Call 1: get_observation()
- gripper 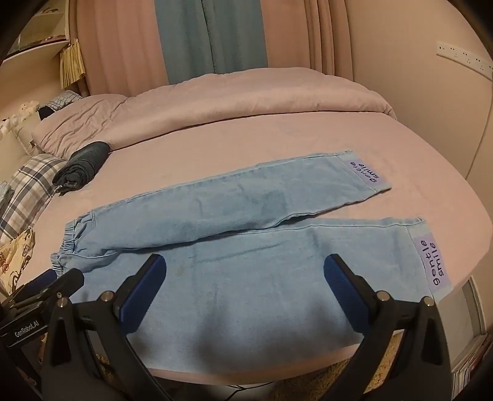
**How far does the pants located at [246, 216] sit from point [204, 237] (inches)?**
2.4 inches.

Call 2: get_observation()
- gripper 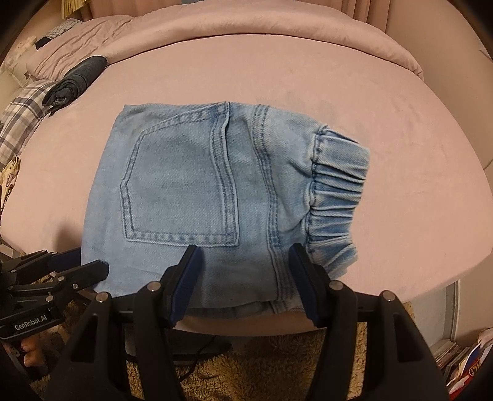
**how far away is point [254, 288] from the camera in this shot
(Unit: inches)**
4.2 inches.

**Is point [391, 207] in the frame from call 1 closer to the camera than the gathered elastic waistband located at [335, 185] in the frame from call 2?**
No.

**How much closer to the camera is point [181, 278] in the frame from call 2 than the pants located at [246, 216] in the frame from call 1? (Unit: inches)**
6.3 inches.

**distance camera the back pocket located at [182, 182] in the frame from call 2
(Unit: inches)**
4.8 inches.

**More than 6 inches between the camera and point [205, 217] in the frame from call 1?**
Yes.

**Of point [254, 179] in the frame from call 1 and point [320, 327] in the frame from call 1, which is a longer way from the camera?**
Point [254, 179] in the frame from call 1.

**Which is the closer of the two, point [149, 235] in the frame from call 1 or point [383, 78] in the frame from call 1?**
Point [149, 235] in the frame from call 1.

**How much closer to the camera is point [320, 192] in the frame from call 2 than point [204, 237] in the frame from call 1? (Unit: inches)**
5.4 inches.

